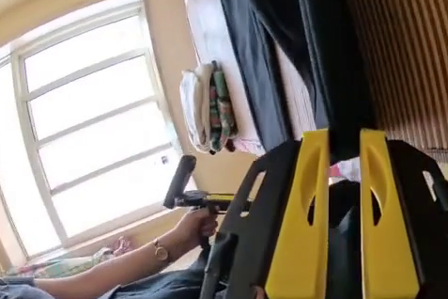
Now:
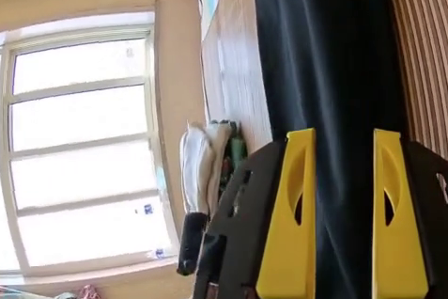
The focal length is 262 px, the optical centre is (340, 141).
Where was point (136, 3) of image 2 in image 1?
out of view
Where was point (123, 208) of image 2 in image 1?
[143, 164]
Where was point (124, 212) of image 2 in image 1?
[144, 166]
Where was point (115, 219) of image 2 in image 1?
[139, 175]
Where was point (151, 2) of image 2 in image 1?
out of view
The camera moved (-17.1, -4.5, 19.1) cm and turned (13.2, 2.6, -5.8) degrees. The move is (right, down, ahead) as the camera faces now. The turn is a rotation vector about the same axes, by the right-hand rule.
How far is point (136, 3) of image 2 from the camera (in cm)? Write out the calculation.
Match in image 1: out of view, so can't triangulate
Depth by eye ≈ 123.7 cm
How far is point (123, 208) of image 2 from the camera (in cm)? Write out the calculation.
Match in image 1: (143, 164)
Lens distortion: too large to triangulate
Depth by eye ≈ 130.7 cm
